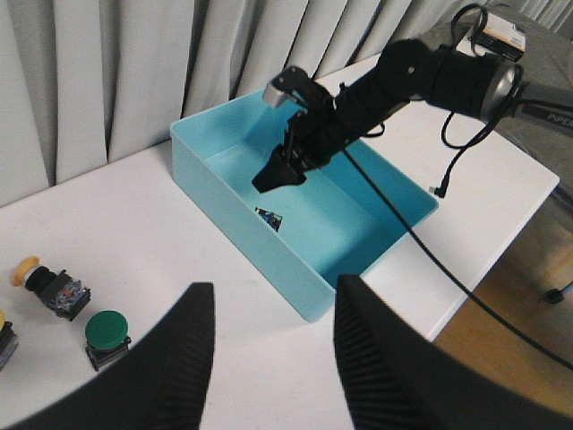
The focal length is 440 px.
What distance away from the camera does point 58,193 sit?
1.949 ft

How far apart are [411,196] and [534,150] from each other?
0.510 meters

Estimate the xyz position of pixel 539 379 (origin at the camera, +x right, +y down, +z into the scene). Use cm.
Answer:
(89.0, 64.7, 155.5)

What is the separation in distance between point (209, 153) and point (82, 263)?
0.242m

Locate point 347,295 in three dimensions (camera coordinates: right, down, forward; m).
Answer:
(0.015, 0.024, 0.106)

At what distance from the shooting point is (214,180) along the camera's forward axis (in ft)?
1.845

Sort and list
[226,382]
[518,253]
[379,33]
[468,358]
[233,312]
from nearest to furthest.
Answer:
[226,382]
[233,312]
[379,33]
[468,358]
[518,253]

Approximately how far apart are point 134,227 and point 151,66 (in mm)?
211

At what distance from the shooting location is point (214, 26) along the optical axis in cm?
58.9

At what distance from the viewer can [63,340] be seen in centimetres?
47.9

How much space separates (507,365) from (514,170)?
0.967m

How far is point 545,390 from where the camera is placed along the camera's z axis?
1.533 metres

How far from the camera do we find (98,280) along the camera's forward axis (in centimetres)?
53.3

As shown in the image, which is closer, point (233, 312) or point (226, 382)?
point (226, 382)

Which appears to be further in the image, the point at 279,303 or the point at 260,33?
the point at 260,33

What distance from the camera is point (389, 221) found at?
27.41 inches

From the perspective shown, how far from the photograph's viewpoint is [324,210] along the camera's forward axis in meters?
0.690

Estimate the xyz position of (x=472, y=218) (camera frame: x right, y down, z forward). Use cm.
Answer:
(32.9, 4.1, 78.2)

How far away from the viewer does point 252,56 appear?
28.76 inches

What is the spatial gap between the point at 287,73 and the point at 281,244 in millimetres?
194

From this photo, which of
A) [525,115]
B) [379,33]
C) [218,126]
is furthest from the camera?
[379,33]

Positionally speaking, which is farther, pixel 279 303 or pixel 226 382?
pixel 279 303

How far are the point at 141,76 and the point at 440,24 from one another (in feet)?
3.518
